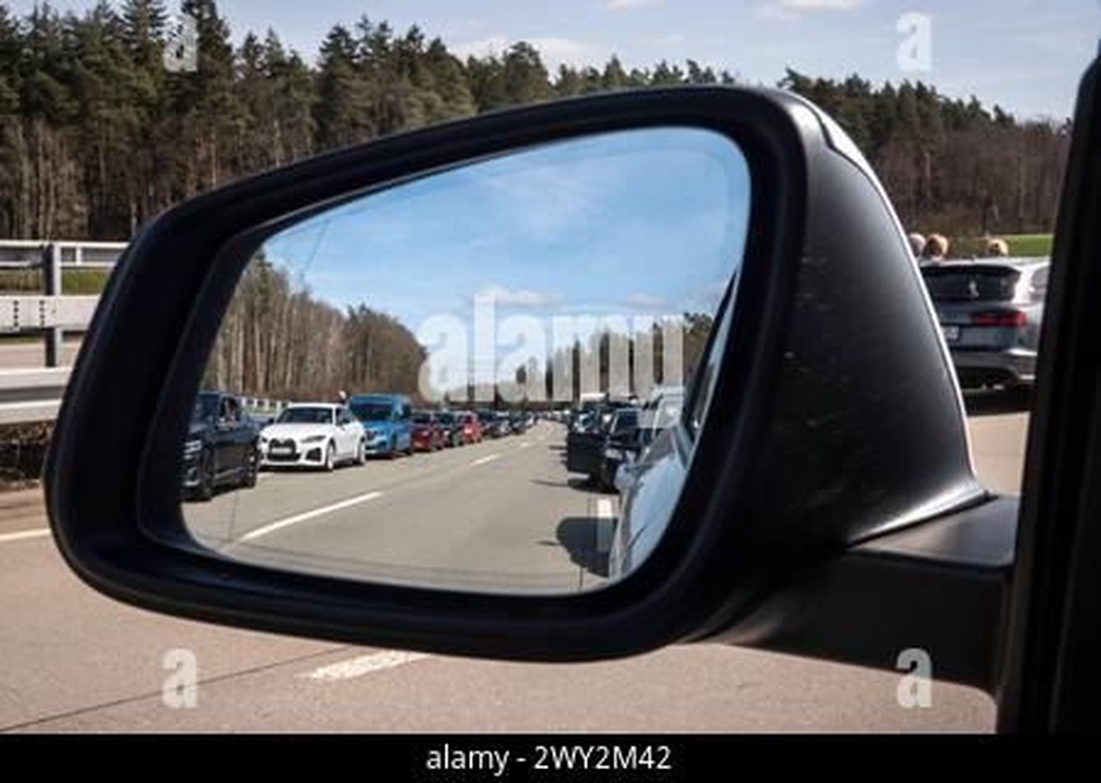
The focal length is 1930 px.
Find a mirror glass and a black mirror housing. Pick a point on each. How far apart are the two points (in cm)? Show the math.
Mirror glass: pixel (475, 368), depth: about 52.3 cm
Black mirror housing: pixel (752, 471), depth: about 45.3 cm
Difference in the image plane: about 7.2 cm
Depth difference = 52.3 - 45.3 = 7.0 cm
Straight-line distance = sqrt(difference in the image plane^2 + depth difference^2) = sqrt(7.2^2 + 7.0^2) = 10.0 cm
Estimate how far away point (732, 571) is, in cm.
45.7
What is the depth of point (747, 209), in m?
0.47
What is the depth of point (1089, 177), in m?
0.44
